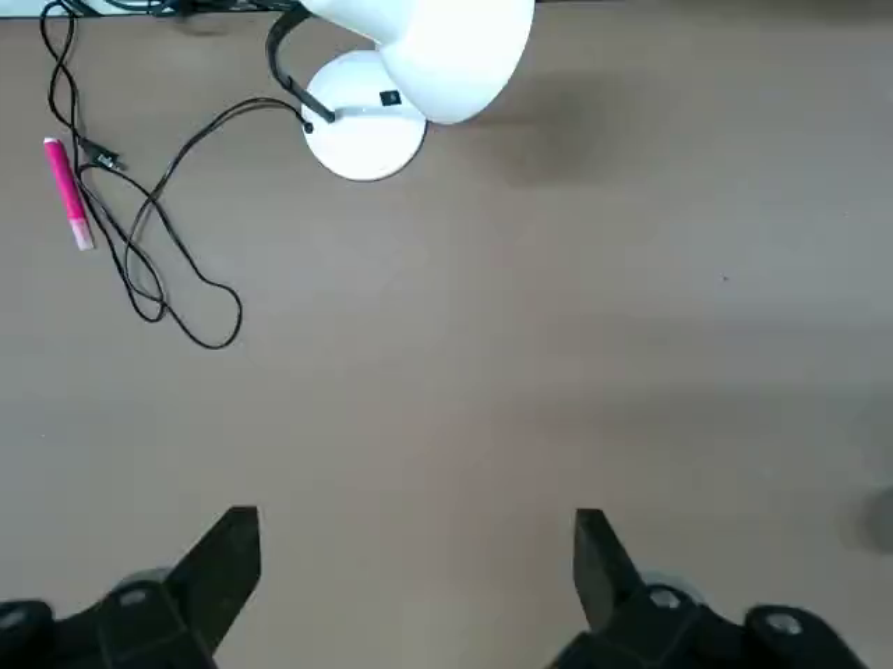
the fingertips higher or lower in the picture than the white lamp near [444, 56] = lower
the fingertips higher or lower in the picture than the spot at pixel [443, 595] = higher
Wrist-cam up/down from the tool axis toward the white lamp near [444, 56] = up
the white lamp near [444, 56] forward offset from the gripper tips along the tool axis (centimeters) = 18.4
